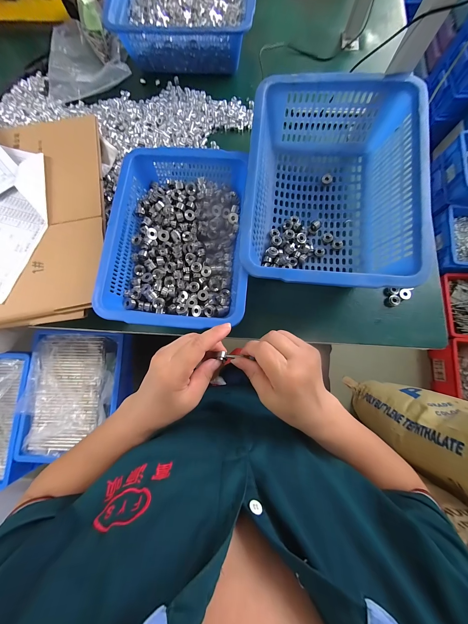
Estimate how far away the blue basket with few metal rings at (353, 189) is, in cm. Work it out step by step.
Endpoints: (336, 73), (336, 286)
True span ~ 37.7 cm
Span in the image = 286 - 73 = 213 px
Focal length ~ 220 px
Distance = focal length * true span / span in the image = 220 * 37.7 / 213 = 38.9 cm
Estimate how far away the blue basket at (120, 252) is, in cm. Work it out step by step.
Endpoints: (169, 148), (169, 327)
True span ~ 32.1 cm
Span in the image = 327 - 148 = 179 px
Distance = focal length * true span / span in the image = 220 * 32.1 / 179 = 39.5 cm
